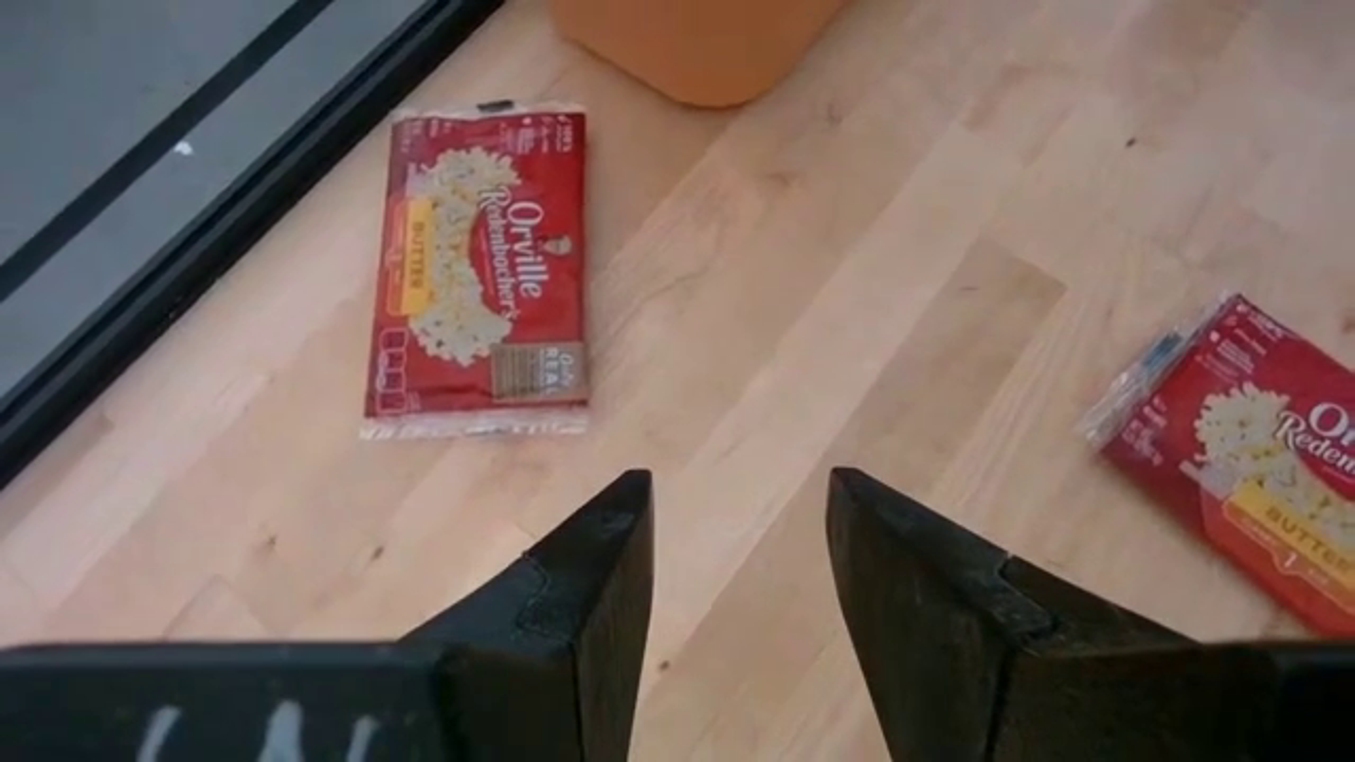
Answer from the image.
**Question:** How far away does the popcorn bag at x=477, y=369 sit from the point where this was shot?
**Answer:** Depth: 319 mm.

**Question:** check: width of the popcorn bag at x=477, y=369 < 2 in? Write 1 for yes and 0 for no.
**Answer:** 0

